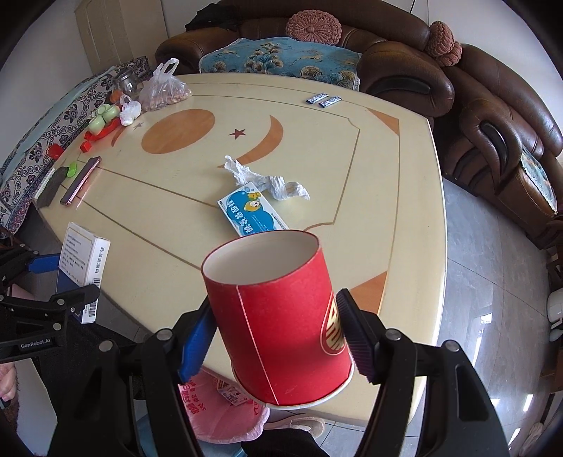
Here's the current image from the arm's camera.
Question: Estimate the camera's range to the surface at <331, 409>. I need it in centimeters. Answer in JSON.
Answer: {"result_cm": 20.3}

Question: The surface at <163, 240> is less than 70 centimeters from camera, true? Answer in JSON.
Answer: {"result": true}

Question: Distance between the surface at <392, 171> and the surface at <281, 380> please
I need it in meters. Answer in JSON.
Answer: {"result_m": 0.421}

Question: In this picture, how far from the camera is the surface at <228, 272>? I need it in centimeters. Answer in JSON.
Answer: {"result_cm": 8.0}

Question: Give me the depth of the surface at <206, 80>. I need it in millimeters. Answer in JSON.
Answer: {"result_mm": 612}

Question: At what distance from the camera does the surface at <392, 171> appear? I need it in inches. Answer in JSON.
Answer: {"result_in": 14.9}

